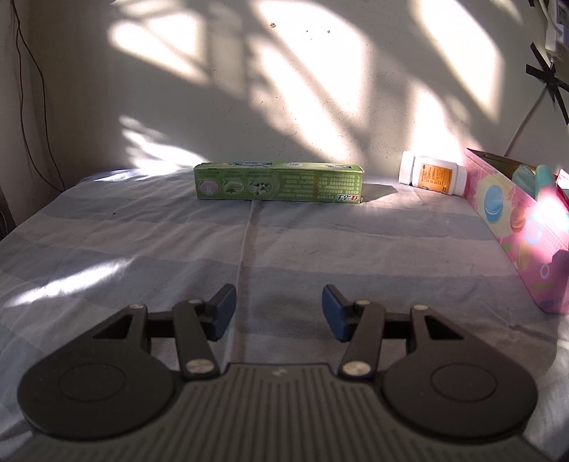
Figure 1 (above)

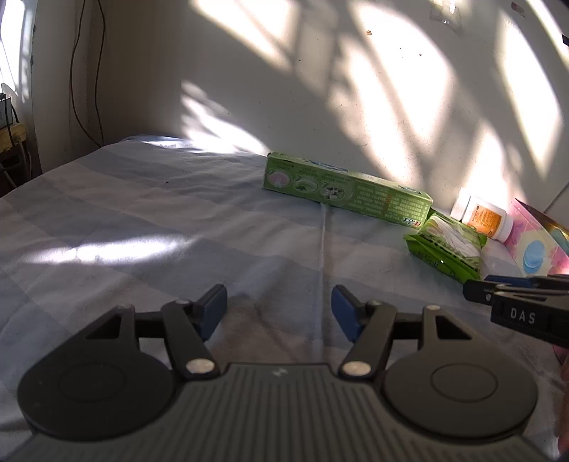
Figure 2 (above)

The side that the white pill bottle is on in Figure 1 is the right.
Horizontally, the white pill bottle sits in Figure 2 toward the right.
